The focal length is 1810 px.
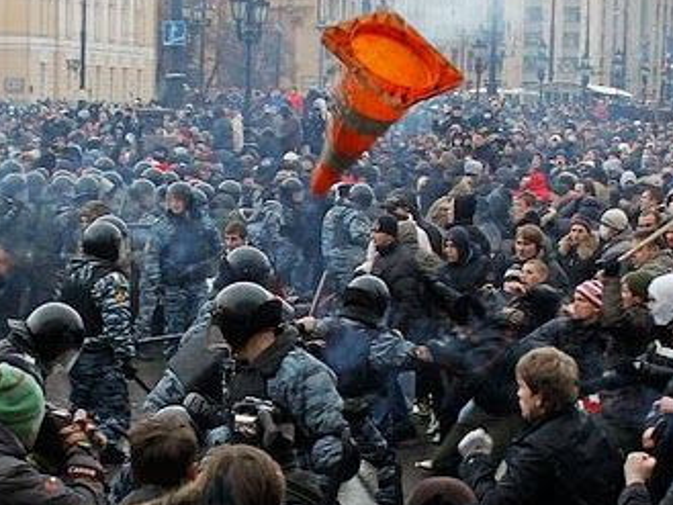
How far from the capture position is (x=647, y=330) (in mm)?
8290

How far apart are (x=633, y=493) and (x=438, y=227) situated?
8.03 meters

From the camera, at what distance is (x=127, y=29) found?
72.0m

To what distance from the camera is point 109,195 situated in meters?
16.2

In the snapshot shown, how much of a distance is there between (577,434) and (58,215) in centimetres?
928

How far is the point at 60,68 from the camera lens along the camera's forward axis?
63956mm

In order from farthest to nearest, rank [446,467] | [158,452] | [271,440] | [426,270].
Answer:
[426,270]
[446,467]
[271,440]
[158,452]

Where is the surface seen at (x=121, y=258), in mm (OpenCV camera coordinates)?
(-1283, 36, 10792)

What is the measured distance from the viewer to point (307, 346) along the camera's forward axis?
7.66 metres

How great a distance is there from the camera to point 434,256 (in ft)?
41.0

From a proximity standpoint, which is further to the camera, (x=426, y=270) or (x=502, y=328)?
(x=426, y=270)

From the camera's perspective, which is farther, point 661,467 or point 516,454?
point 661,467

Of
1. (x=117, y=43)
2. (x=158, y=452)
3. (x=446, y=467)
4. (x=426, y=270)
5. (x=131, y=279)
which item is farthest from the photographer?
(x=117, y=43)

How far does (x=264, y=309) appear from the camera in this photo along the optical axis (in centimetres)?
643

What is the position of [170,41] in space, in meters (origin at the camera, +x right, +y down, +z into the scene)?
(-3.10, -3.95, 33.87)

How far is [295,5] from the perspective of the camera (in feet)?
250

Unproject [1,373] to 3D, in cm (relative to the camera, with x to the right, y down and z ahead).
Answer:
(-95, 34, 510)

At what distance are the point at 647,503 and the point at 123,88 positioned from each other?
66.6 metres

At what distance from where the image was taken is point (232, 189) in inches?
676

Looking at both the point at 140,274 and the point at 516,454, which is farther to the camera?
the point at 140,274

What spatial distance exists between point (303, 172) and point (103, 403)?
36.2 ft

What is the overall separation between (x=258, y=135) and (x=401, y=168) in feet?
16.8

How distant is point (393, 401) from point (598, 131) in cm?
3043
